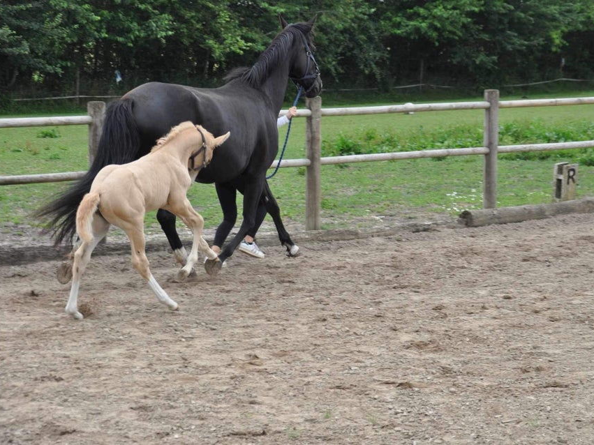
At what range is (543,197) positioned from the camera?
19.1m

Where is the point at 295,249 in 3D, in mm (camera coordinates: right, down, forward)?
(-13, 243, 14078)

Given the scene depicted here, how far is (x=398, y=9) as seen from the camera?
71.5 metres

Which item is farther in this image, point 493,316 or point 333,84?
point 333,84

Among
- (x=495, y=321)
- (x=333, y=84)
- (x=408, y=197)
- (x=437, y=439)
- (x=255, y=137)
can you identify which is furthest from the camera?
(x=333, y=84)

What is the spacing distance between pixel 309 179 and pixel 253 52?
45.6 metres

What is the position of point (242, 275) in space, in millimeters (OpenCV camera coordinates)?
(-438, 429, 12545)

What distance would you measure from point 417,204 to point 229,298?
784 centimetres

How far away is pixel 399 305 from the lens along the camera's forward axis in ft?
34.9

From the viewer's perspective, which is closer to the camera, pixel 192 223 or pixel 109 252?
pixel 192 223

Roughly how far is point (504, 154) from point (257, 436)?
19.4 meters

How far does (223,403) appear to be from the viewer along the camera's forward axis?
7080 millimetres

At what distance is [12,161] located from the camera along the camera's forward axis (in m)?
22.9

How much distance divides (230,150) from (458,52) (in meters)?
58.0

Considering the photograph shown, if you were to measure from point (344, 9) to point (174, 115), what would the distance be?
53439 mm

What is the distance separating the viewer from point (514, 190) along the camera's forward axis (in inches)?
797

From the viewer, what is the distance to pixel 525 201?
62.0 feet

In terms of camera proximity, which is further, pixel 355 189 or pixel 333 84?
pixel 333 84

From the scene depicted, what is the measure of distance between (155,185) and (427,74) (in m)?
61.6

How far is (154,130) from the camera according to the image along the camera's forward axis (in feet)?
37.6

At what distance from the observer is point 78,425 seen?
21.4 ft

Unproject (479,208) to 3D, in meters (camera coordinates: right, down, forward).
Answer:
(2.19, -0.17, 18.68)

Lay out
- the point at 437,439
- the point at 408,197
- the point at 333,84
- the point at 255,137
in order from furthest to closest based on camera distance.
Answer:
the point at 333,84 > the point at 408,197 > the point at 255,137 > the point at 437,439
